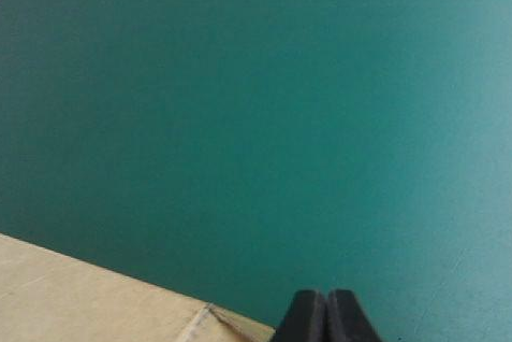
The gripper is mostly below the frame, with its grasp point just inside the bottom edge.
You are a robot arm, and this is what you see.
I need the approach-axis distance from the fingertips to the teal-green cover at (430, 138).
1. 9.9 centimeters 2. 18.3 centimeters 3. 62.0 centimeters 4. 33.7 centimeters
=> 4.
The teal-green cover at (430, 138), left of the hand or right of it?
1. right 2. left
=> 1.
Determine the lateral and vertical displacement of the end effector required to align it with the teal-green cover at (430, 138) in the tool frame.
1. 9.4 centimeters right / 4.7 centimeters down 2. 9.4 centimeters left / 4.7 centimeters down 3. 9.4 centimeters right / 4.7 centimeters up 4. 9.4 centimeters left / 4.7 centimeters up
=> 1.
